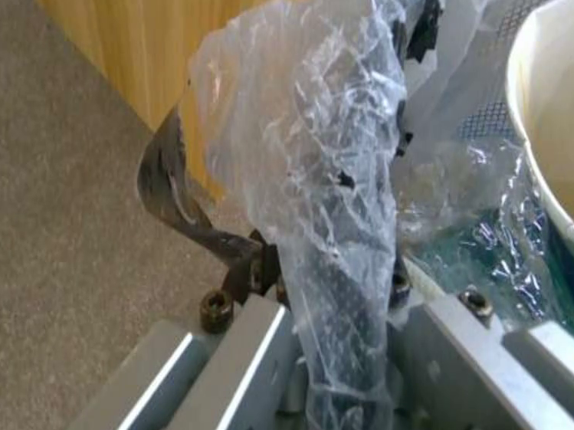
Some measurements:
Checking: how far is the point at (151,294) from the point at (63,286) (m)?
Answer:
Around 0.093 m, point to point.
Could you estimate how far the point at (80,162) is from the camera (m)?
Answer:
I'd estimate 0.458 m.
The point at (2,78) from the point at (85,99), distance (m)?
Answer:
They're about 0.103 m apart.
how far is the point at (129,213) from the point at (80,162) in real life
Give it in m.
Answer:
It's about 0.081 m.
